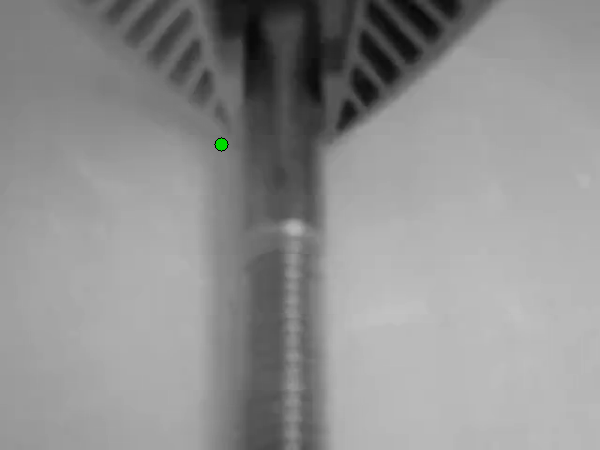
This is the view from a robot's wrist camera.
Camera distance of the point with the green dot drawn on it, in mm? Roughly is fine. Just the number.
117

